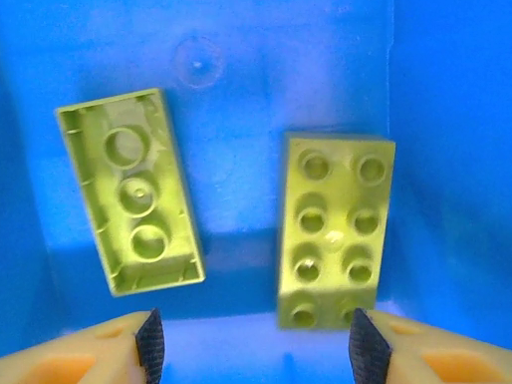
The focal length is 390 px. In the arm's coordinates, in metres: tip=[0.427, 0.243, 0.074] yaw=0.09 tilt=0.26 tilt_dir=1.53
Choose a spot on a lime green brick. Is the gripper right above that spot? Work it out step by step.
Lime green brick: pixel (120, 142)
Going straight down, the gripper lands at: (249, 253)
Gap right in the picture ≈ -0.039 m
Gap up in the picture ≈ 0.042 m
Picture right, in the arm's axes = (cos(yaw), sin(yaw)) = (cos(0.09), sin(0.09)) = (0.996, 0.090)
Picture up, in the arm's axes = (-sin(yaw), cos(yaw)) = (-0.090, 0.996)
Move = gap right × picture right + gap up × picture up = -0.039 × (0.996, 0.090) + 0.042 × (-0.090, 0.996) = (-0.043, 0.038) m
Target = tip + move = (0.427, 0.243) + (-0.043, 0.038) = (0.384, 0.281) m
Length of the move = √((-0.043)² + 0.038²) = 0.057 m
Lined up (within 0.02 m)? 0.057 ≥ 0.02, so no
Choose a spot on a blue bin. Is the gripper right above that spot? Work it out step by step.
Blue bin: pixel (427, 47)
Going straight down, the gripper lands at: (249, 253)
Gap right in the picture ≈ 0.048 m
Gap up in the picture ≈ 0.067 m
Picture right, in the arm's axes = (cos(yaw), sin(yaw)) = (cos(0.09), sin(0.09)) = (0.996, 0.090)
Picture up, in the arm's axes = (-sin(yaw), cos(yaw)) = (-0.090, 0.996)
Move = gap right × picture right + gap up × picture up = 0.048 × (0.996, 0.090) + 0.067 × (-0.090, 0.996) = (0.042, 0.071) m
Target = tip + move = (0.427, 0.243) + (0.042, 0.071) = (0.469, 0.314) m
Length of the move = √(0.042² + 0.071²) = 0.082 m
Lined up (within 0.02 m)? 0.082 ≥ 0.02, so no
